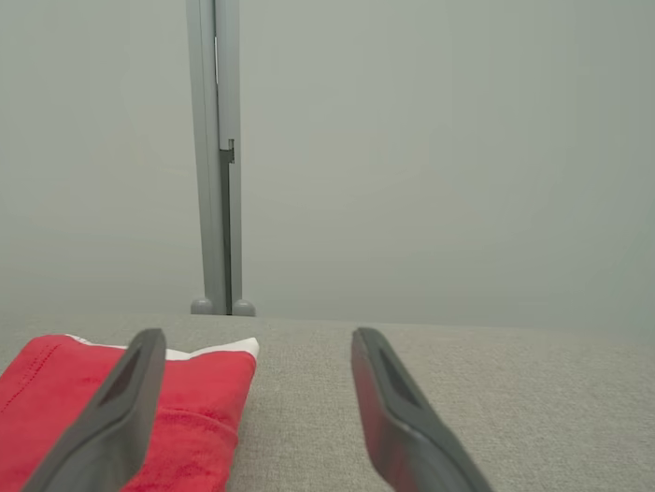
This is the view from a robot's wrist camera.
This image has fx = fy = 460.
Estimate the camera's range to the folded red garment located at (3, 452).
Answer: Approximately 0.185 m.
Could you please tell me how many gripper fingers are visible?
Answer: Two.
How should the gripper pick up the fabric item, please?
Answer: Pinch an edge gently.
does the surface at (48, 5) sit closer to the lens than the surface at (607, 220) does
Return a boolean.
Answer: True
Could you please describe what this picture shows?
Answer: A folded red cloth with a white edge lies on a grey textured surface between and behind two dark gripper fingers, with pale grey panels and a metal post in the background.
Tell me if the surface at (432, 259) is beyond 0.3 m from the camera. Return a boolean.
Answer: True
